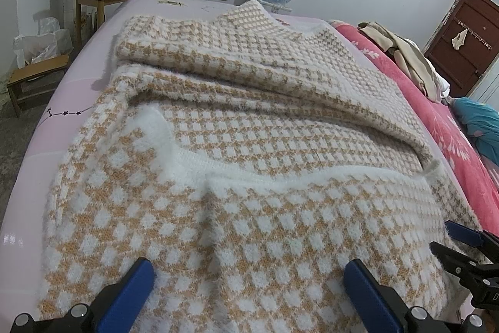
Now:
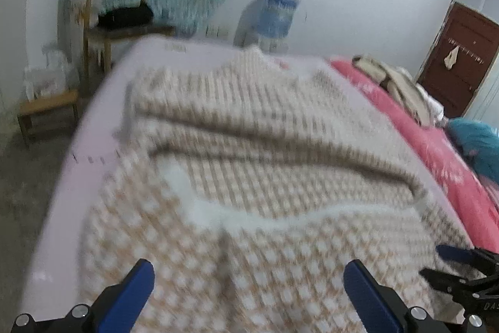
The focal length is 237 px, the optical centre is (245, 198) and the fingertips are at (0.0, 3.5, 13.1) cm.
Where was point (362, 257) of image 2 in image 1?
[374, 230]
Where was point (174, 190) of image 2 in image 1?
[151, 141]
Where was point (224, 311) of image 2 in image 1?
[204, 291]
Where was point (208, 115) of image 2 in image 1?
[199, 58]
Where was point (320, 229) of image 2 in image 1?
[326, 192]
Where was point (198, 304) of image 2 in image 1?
[172, 281]
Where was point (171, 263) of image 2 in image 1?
[141, 228]
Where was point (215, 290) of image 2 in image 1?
[194, 264]
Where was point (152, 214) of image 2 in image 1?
[121, 169]
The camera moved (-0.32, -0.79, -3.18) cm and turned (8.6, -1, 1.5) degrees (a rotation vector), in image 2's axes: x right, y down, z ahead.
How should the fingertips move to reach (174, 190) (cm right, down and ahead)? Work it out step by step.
In image 1: (151, 141)
Lens distortion: too large to triangulate
Depth ~ 18.2 cm
Right of the camera = (x - centre x) * depth / focal length = (174 - 245) * 18.2 / 237 = -5.5 cm
Down from the camera = (y - centre y) * depth / focal length = (190 - 198) * 18.2 / 237 = -0.6 cm
From the fingertips = (right, down, depth) - fingertips = (-5.5, -0.6, 18.2) - (0.0, 3.5, 13.1) = (-5.5, -4.1, 5.1) cm
Between the fingers? no
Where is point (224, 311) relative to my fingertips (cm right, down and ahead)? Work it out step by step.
In image 1: (204, 291)
Lens distortion: too large to triangulate
Depth ~ 12.6 cm
Right of the camera ~ -1.2 cm
Down from the camera ~ 6.6 cm
From the fingertips = (right, down, depth) - fingertips = (-1.2, 6.6, 12.6) - (0.0, 3.5, 13.1) = (-1.2, 3.1, -0.5) cm
Between the fingers? no
